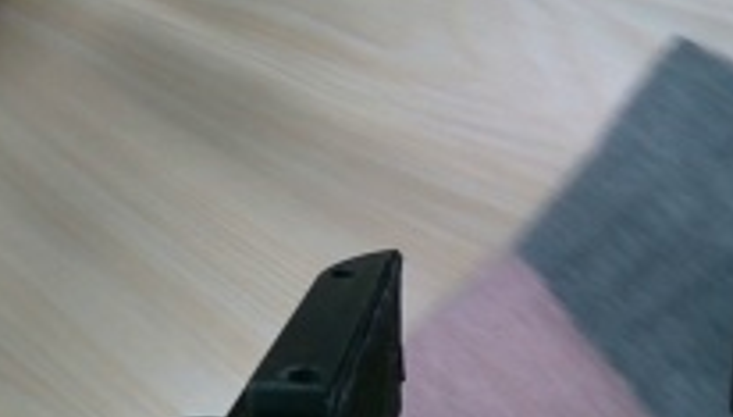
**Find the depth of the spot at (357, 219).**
0.222 m

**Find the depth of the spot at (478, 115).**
0.210 m

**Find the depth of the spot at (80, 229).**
0.284 m

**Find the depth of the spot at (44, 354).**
0.274 m

